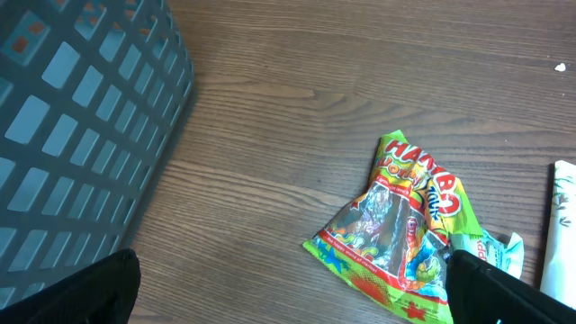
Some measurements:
What tool-frame translation puts the tip on the grey basket at pixel (96, 70)?
[1] 131 millimeters to the right, then 42 millimeters down, then 133 millimeters forward [2] 131 millimeters to the right, then 42 millimeters up, then 133 millimeters forward [3] 131 millimeters to the left, then 42 millimeters down, then 133 millimeters forward [4] 131 millimeters to the left, then 42 millimeters up, then 133 millimeters forward
[4]
Is the candy bag at pixel (381, 244) inside 360 millimeters of the manipulator's finger tips?
[1] No [2] Yes
[2]
